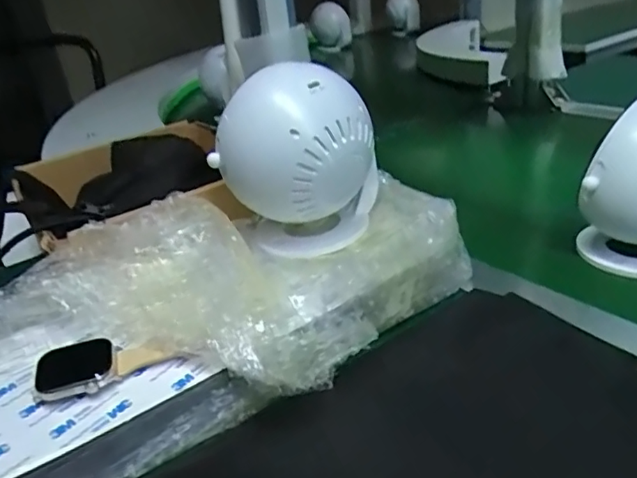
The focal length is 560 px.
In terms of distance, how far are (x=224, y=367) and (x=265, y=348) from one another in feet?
0.091

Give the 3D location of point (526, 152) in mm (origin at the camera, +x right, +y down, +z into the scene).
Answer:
(330, -137, 885)

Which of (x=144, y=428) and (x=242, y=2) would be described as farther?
(x=242, y=2)

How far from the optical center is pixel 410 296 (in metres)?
0.375

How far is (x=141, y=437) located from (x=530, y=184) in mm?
774

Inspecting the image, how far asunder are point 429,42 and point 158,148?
38.52 inches

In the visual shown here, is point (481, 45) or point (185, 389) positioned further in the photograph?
point (481, 45)

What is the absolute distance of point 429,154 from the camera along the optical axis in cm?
163.9

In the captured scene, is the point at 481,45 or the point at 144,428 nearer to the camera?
the point at 144,428

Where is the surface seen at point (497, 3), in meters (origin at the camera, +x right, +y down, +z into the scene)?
(0.505, -0.662, 1.568)

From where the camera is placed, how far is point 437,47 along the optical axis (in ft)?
4.151

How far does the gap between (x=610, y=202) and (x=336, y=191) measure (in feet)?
0.642

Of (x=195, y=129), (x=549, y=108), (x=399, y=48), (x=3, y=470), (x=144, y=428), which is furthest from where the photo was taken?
(x=399, y=48)

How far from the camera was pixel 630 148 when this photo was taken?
14.93 inches

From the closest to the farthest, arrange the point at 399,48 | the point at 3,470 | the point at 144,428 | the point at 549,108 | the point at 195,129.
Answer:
the point at 3,470 < the point at 144,428 < the point at 195,129 < the point at 549,108 < the point at 399,48

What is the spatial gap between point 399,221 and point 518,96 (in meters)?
0.562

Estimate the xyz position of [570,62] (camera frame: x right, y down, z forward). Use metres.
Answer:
(0.562, -0.394, 1.244)

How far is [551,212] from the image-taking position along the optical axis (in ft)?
2.889

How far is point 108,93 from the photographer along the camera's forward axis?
3.593ft

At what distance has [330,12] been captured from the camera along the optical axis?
5.372 ft

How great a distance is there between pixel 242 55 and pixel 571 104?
1.709ft

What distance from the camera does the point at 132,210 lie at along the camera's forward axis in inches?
15.55

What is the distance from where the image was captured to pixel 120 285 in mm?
363
